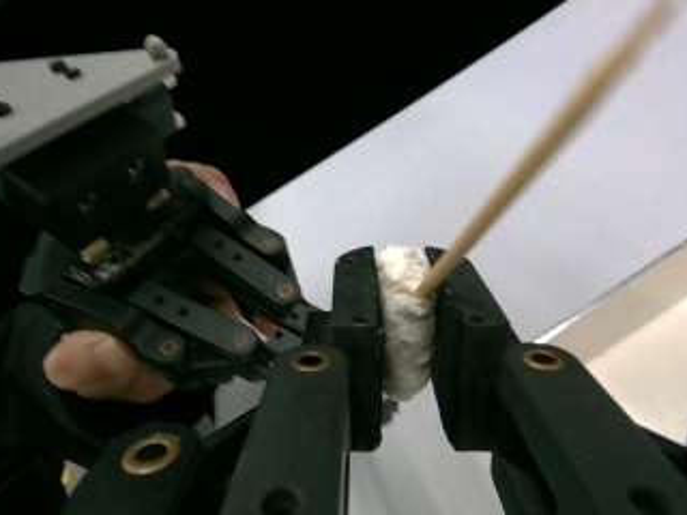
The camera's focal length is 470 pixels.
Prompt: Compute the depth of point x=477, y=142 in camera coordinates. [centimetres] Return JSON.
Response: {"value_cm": 34.4}

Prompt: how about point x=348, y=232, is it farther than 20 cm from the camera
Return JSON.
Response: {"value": true}

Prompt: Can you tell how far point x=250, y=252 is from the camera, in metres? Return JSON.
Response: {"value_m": 0.164}

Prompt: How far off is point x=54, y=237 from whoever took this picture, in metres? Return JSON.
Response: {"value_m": 0.149}

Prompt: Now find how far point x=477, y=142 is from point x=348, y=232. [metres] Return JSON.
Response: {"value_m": 0.117}

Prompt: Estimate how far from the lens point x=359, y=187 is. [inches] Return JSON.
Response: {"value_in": 15.4}

